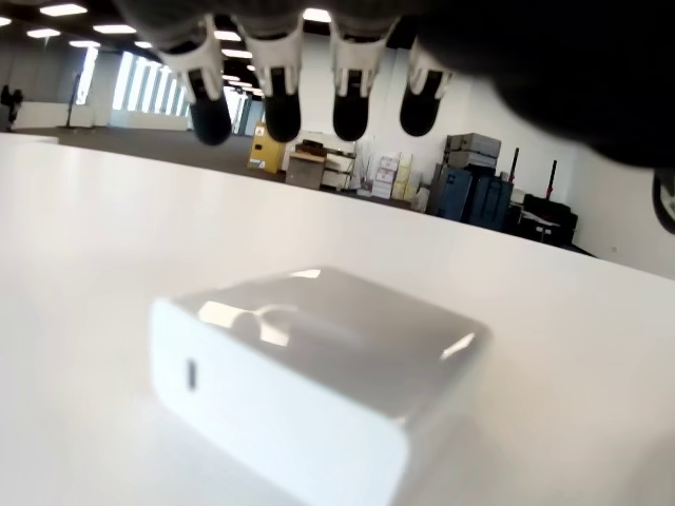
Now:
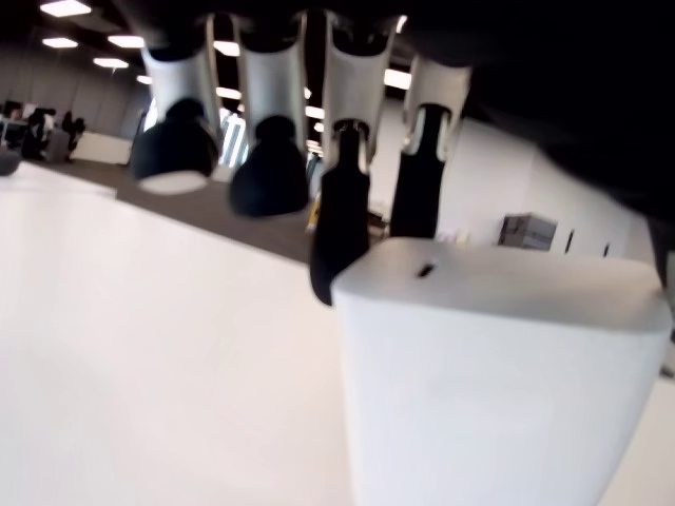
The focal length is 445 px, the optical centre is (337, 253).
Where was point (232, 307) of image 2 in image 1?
[187, 220]
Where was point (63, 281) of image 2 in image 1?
[12, 216]
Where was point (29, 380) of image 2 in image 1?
out of view
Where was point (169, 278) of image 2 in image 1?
[119, 202]
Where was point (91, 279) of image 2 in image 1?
[40, 211]
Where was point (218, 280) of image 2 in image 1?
[169, 200]
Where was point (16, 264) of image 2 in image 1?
out of view
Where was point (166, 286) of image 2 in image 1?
[117, 208]
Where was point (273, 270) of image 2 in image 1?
[223, 189]
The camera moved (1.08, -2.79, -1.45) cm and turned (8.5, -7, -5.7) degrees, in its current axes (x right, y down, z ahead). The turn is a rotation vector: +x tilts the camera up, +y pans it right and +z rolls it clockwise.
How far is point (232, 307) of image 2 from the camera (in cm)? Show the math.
In image 1: (187, 220)
Lens distortion: too large to triangulate
Depth by eye ≈ 33.9 cm
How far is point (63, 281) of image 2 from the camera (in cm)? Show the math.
In image 1: (12, 216)
Lens distortion: too large to triangulate
Depth by eye ≈ 25.4 cm
